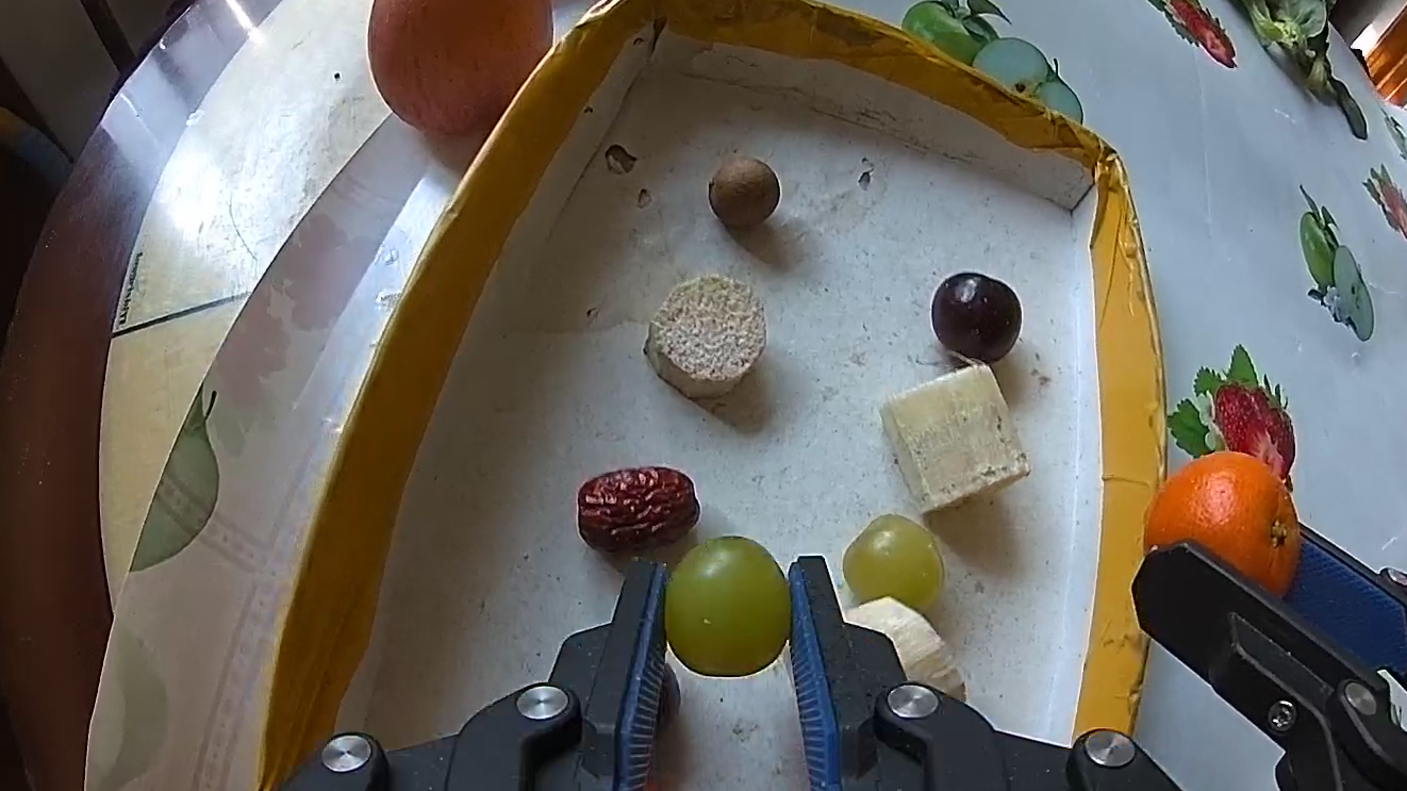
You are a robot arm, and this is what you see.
the brown round fruit at (744, 192) span across (metres) ... 0.022
the dark grape at (976, 317) camera range (metres) ... 0.179
the small orange at (1223, 514) or the red date at (638, 509) farther away ... red date
far object the green grape at (728, 607) vs the brown round fruit at (744, 192) ... brown round fruit
depth at the large apple at (460, 32) (metres) ... 0.170
